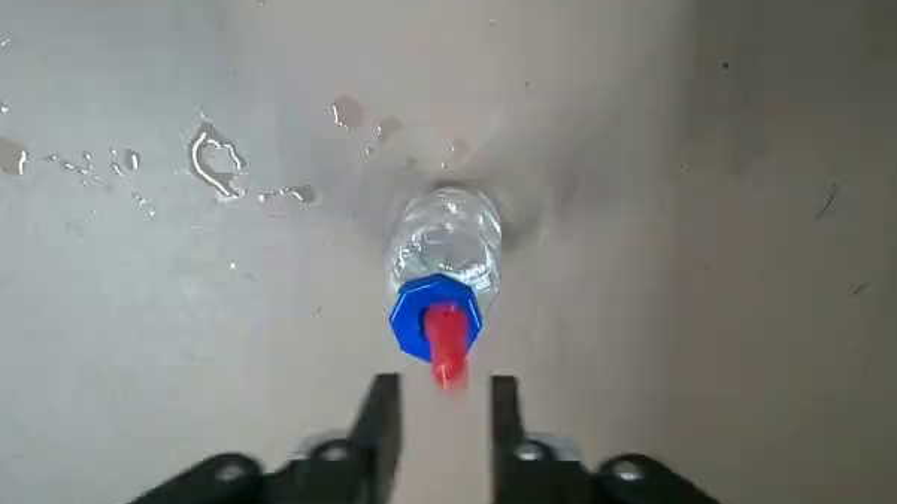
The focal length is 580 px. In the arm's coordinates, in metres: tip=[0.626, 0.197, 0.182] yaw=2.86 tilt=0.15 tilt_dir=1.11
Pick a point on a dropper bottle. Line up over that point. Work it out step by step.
Dropper bottle: at (447, 242)
Going straight down, the gripper lands at: (463, 290)
Offset right in the image ~ -0.010 m
Offset up in the image ~ 0.005 m
Image right, in the arm's axes = (cos(yaw), sin(yaw)) = (cos(2.86), sin(2.86)) = (-0.961, 0.278)
Image up, in the arm's axes = (-sin(yaw), cos(yaw)) = (-0.278, -0.961)
Move = offset right * image right + offset up * image up = -0.010 * (-0.961, 0.278) + 0.005 * (-0.278, -0.961) = (0.008, -0.008) m
New position = tip + move = (0.626, 0.197) + (0.008, -0.008) = (0.634, 0.189) m
Length of the move = sqrt(0.008**2 + (-0.008)**2) = 0.011 m
Lined up before the move (within 0.02 m)? 0.011 < 0.02, so yes
